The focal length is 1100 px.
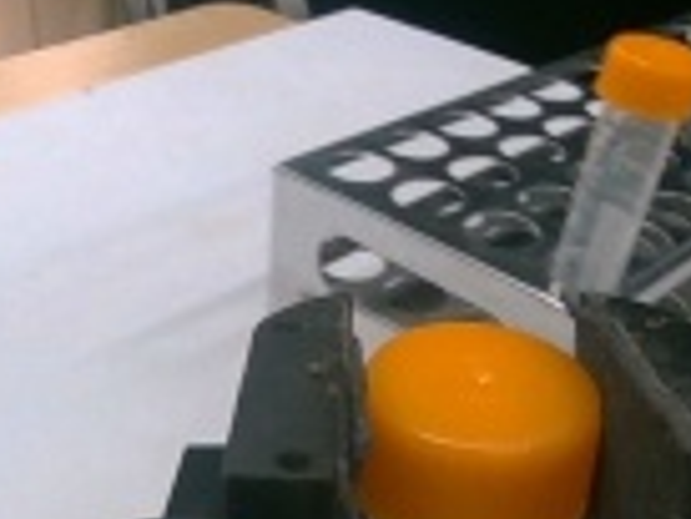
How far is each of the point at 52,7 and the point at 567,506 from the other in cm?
181.5

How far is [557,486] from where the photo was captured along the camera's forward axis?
9.5 centimetres

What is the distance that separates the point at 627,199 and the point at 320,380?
163 mm

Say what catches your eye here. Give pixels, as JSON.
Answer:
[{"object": "clear graduated tube", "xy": [481, 435]}]

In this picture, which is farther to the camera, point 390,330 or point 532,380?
point 390,330

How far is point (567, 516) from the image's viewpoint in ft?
0.316

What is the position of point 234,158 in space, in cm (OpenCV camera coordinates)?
(-4.7, -4.2, 46.8)

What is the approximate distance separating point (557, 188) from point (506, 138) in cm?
3.2

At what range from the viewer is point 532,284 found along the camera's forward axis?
25.3 centimetres

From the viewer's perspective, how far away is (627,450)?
0.090 m

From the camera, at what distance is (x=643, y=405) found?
8.8 centimetres

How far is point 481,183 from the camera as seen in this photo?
0.296 m

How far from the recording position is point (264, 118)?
1.668 ft

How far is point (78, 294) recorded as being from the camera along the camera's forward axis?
14.49 inches

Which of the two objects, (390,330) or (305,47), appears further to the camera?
(305,47)

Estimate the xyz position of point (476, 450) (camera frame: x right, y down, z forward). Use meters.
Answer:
(0.011, 0.016, 0.093)

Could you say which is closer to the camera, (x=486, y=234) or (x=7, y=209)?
(x=486, y=234)

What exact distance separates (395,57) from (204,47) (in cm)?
11.6
